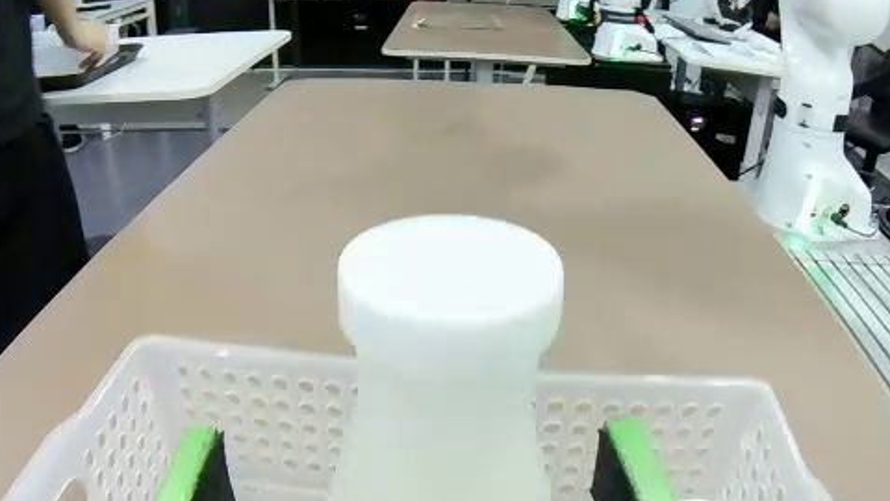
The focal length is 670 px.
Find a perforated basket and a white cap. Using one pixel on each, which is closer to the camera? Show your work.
Perforated basket: pixel (724, 440), depth ≈ 27.1 cm
White cap: pixel (460, 292), depth ≈ 13.9 cm
Compare the depths: 13.9 < 27.1
Closer to the camera: white cap
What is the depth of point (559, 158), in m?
0.725
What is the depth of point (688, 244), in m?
0.546
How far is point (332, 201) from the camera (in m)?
0.614
